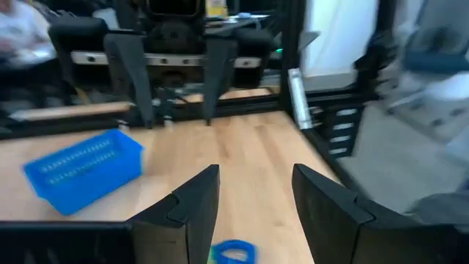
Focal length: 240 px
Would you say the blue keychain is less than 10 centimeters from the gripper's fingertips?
Nope
